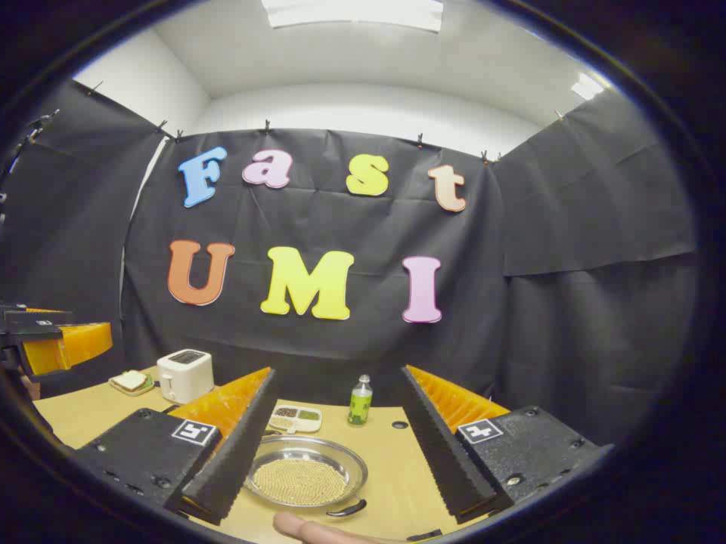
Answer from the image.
Q: How much farther than the green bottle @ (360, 401) is the surface at (527, 315) from the camera? Use meters.
A: 0.219 m
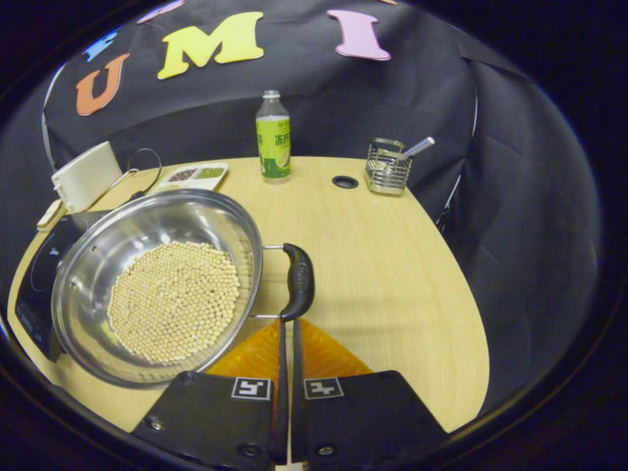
Q: How much farther than the surface at (352, 335) is the wooden table @ (389, 274) from the camera? Use meters.
A: 0.062 m
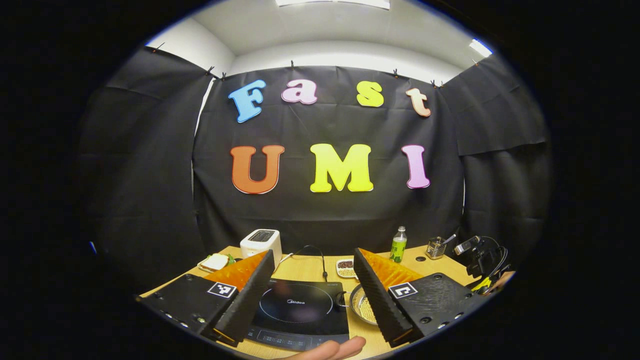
Q: How much farther than the surface at (347, 261) is the surface at (345, 98) from the camera? Use meters.
A: 0.245 m
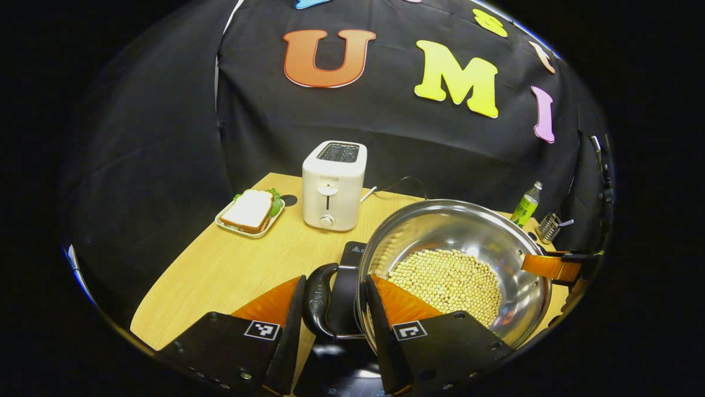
Q: How much farther than the bean-filled steel pot @ (455, 265) is the surface at (263, 221) from the camera? Use meters.
A: 0.137 m
